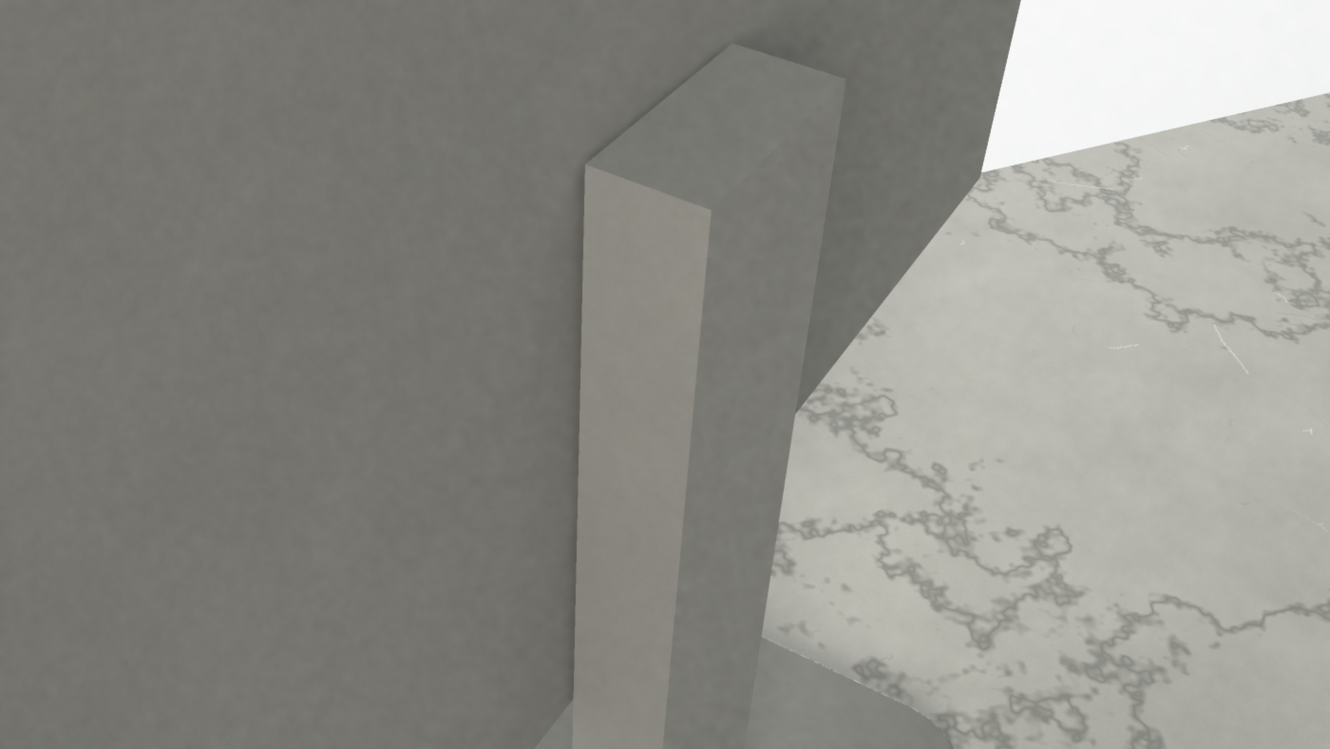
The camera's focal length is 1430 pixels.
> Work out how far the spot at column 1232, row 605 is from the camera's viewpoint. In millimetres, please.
554
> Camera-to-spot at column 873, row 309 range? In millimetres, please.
473
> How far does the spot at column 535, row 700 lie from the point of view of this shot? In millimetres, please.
328
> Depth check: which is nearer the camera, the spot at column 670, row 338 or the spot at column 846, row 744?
spot at column 670, row 338
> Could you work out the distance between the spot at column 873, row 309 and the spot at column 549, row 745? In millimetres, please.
180
